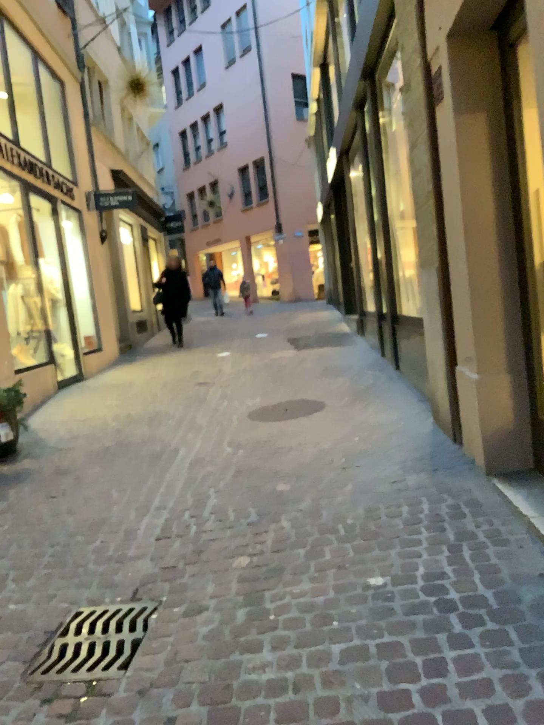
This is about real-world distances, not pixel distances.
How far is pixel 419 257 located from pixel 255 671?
9.98 ft

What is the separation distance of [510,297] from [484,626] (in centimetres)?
173

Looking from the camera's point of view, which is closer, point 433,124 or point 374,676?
point 374,676

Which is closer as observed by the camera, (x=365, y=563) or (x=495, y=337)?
(x=365, y=563)

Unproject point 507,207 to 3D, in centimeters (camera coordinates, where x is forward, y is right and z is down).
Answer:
(310, 121, -75)

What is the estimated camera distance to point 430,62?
3.43 metres

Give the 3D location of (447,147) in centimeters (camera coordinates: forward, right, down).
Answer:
(327, 95, -112)

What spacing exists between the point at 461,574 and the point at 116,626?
1.35 meters

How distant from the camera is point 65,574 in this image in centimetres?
281

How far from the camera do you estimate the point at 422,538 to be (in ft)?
8.71

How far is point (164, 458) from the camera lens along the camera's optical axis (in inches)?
173

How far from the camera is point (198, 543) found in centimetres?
296

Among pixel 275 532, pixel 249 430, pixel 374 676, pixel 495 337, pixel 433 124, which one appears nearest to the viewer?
pixel 374 676

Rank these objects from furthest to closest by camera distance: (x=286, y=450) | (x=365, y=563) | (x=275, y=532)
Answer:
1. (x=286, y=450)
2. (x=275, y=532)
3. (x=365, y=563)

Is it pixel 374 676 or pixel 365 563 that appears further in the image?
pixel 365 563

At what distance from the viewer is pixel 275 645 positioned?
2061 mm

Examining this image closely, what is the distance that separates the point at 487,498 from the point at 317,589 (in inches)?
41.6

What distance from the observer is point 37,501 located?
377cm

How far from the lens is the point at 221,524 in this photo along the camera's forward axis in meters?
3.15

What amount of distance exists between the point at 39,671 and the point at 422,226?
11.0ft

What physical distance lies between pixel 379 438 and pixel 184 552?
1.74 m

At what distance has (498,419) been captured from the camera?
127 inches

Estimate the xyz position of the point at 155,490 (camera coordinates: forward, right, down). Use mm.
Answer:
(3768, -712, 840)
